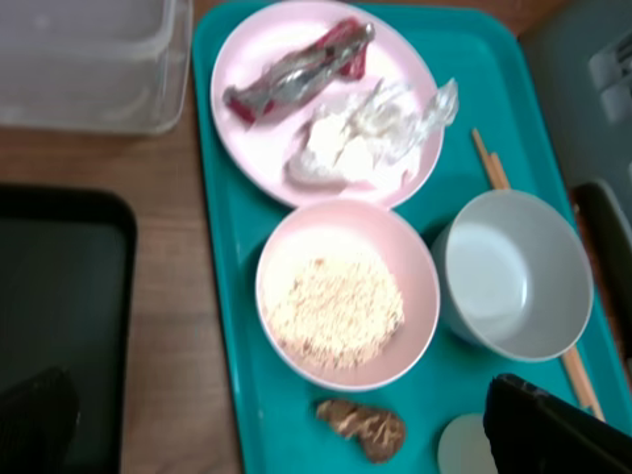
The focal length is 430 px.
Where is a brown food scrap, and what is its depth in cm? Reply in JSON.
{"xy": [362, 421], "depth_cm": 26.4}
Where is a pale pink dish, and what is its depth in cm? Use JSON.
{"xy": [289, 24], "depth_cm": 35.0}
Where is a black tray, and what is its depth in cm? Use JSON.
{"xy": [5, 257], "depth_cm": 27.0}
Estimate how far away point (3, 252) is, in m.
0.27
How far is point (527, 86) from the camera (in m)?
0.39
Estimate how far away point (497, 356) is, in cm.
33.0
